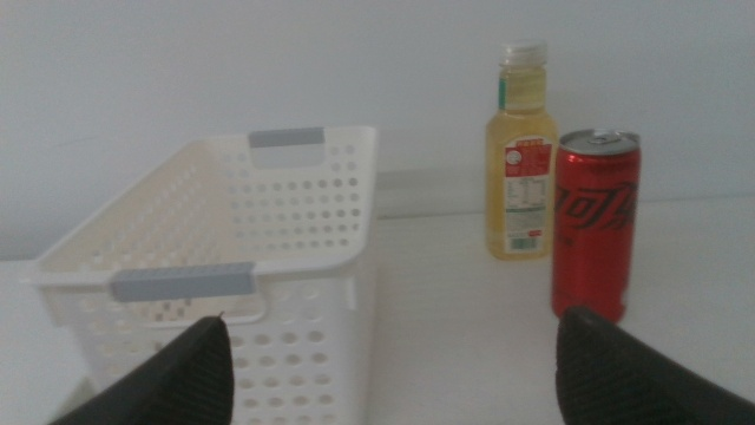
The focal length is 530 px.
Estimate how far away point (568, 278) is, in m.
0.41
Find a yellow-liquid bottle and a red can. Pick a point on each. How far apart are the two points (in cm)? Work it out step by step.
Yellow-liquid bottle: at (523, 131), depth ≈ 47.0 cm
Red can: at (598, 152), depth ≈ 35.5 cm
Gap in the image plane ≈ 3.7 cm
Depth gap = 47.0 - 35.5 = 11.5 cm
Total distance = √(gap in the image plane² + depth gap²) = √(3.7² + 11.5²) = 12.1 cm
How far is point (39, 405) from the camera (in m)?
0.40
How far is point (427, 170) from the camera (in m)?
0.62
